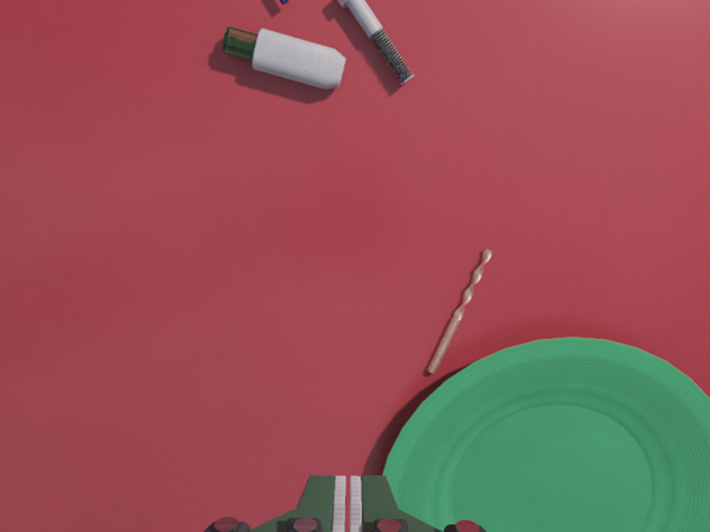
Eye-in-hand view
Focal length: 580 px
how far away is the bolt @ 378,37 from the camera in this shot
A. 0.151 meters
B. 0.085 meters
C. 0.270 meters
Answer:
C
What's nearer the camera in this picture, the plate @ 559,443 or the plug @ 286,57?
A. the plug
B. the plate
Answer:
A
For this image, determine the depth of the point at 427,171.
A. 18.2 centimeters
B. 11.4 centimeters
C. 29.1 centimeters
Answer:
C
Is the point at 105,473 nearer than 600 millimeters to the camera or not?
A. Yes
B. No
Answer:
A
